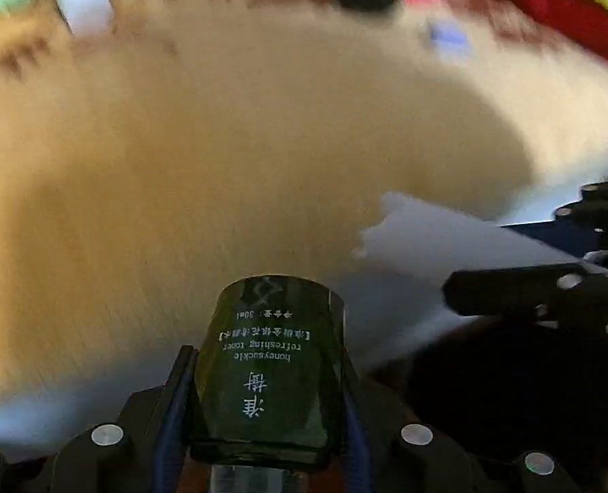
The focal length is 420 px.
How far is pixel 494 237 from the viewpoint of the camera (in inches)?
5.58

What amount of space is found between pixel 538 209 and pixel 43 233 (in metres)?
0.269

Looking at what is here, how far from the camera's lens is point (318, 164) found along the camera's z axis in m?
0.174

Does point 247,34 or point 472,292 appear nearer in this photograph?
point 472,292

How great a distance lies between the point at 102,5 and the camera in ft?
0.828

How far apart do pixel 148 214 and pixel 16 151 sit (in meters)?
0.073

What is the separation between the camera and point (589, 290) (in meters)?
0.098

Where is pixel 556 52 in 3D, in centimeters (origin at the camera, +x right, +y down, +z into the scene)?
(31.2, -23.5, 40.2)

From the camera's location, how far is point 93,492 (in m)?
0.056

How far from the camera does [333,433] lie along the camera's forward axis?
0.088 metres

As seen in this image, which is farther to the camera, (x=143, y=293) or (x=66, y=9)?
(x=66, y=9)

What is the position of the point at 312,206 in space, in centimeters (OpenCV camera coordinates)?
(0.4, -1.6, 16.9)

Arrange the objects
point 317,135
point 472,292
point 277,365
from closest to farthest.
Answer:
1. point 277,365
2. point 472,292
3. point 317,135

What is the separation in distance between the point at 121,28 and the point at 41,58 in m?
0.068

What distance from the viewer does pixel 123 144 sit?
0.520 feet

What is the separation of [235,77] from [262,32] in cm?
9.0

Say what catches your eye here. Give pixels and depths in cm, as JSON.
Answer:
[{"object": "small dark green toner bottle", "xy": [266, 370], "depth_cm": 9.1}, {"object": "white paper", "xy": [437, 242], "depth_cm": 14.8}]

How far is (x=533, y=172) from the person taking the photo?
0.227 m
